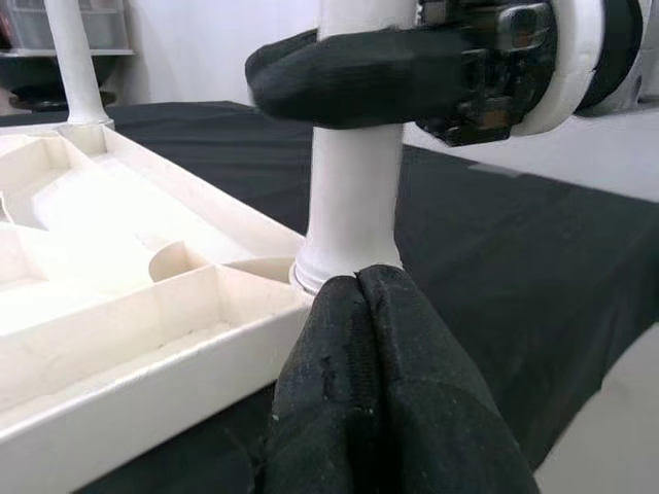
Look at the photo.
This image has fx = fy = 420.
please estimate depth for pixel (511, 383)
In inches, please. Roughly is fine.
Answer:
approximately 9 in
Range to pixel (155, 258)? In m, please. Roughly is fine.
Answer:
approximately 0.24 m
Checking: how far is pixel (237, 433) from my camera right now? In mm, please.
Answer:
approximately 174 mm
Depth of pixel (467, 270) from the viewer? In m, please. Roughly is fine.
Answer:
approximately 0.33 m
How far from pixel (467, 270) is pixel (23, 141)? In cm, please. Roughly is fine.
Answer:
approximately 42 cm
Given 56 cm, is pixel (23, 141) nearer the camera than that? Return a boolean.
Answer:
true
